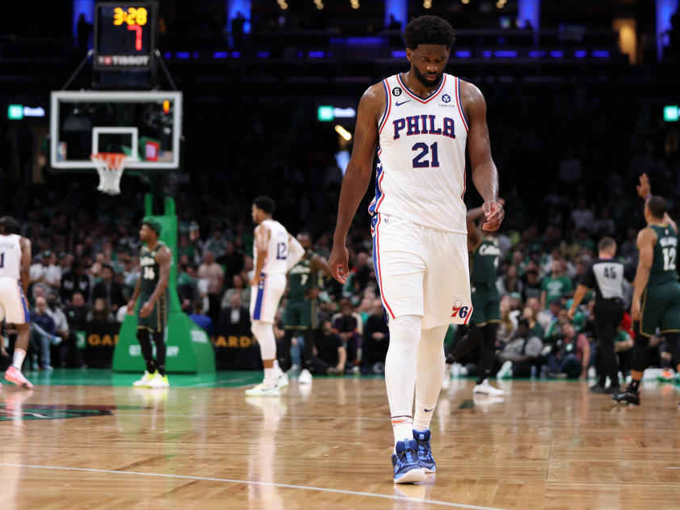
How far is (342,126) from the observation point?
26.7 meters

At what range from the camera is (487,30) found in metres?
26.8

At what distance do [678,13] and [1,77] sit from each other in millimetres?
19852

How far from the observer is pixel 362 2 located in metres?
31.9

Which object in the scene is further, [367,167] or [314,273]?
[314,273]

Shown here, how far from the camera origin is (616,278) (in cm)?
1113

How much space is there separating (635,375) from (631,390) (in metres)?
0.15

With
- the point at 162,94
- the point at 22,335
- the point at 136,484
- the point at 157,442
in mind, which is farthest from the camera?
the point at 162,94

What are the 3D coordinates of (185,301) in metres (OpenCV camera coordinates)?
(-2.90, 0.88, 17.35)

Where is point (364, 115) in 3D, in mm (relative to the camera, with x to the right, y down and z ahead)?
(128, -728, 4828)

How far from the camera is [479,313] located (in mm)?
10784

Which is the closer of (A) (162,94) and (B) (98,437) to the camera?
(B) (98,437)

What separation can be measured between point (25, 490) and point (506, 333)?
1247cm

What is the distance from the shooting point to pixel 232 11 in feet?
102

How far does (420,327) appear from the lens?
467 cm

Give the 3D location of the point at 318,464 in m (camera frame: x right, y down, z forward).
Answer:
(-0.11, 1.10, 4.85)

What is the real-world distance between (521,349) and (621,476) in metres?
10.9

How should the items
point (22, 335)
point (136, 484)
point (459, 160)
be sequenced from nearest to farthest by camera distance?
1. point (136, 484)
2. point (459, 160)
3. point (22, 335)

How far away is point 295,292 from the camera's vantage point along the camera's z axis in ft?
43.4

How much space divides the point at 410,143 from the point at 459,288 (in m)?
0.79

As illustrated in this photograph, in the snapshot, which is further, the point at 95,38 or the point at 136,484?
the point at 95,38

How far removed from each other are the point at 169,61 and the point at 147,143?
1297 centimetres

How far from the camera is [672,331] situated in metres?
9.27
